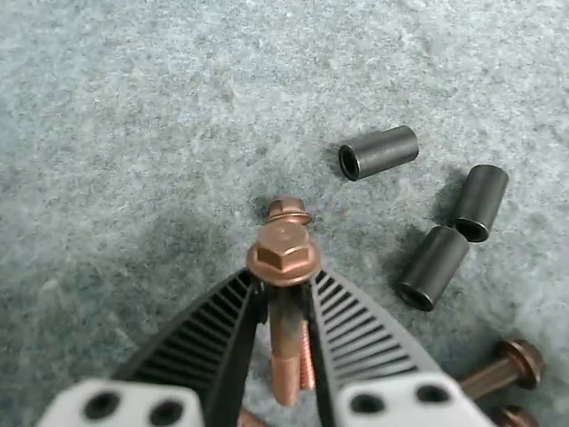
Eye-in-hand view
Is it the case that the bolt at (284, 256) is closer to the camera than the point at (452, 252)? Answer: Yep.
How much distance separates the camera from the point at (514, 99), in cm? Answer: 22.3cm.
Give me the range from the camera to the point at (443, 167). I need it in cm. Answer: 19.7cm.
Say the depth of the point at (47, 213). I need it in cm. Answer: 15.9cm.
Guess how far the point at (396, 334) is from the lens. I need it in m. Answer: 0.088m.
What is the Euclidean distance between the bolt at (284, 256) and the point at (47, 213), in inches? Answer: 4.3in.
